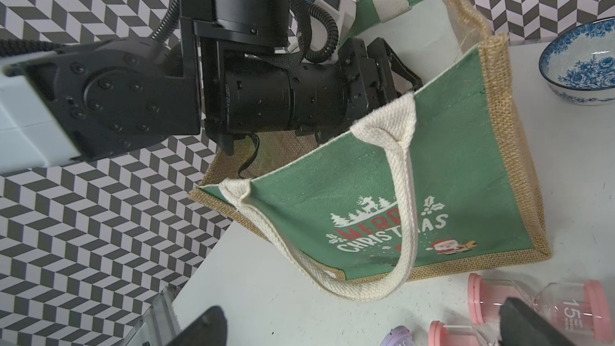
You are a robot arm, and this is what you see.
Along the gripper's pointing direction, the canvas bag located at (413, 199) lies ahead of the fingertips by 8 cm.
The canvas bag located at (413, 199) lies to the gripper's right.
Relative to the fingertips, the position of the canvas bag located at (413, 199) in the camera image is higher.
